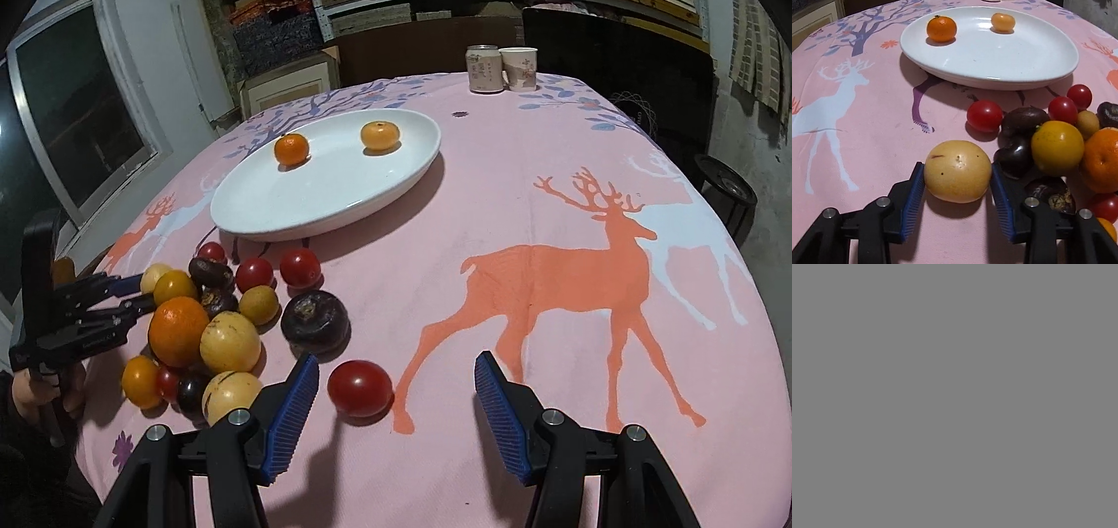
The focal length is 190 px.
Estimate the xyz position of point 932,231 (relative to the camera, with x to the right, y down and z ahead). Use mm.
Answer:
(-15, 69, 114)

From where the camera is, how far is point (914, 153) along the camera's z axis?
155 millimetres

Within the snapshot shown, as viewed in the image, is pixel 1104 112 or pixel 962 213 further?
pixel 1104 112

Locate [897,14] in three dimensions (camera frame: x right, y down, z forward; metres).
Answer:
(-0.159, -0.322, 0.417)

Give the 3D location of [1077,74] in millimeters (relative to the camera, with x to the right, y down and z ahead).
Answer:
(181, -83, 222)

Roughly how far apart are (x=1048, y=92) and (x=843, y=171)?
9.16 inches

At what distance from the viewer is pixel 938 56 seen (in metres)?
0.24

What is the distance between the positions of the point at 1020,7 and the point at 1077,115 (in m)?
0.45

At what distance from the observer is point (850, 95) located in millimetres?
206

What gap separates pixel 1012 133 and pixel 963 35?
0.702 feet

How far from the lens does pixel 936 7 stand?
42.4 cm

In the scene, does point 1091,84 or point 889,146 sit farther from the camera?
point 1091,84

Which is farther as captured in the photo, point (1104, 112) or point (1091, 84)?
point (1091, 84)

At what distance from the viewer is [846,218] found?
7.0cm

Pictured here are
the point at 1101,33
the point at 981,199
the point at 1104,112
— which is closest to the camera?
the point at 981,199

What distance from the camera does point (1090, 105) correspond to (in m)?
0.18

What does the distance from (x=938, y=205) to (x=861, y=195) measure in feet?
0.20

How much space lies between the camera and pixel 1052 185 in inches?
4.36

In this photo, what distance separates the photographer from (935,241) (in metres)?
0.11

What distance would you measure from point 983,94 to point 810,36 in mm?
629

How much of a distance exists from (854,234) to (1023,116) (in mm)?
131

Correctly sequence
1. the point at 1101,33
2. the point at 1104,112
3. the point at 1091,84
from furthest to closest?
the point at 1101,33 > the point at 1091,84 > the point at 1104,112

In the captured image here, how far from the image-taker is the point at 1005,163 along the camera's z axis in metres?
0.13
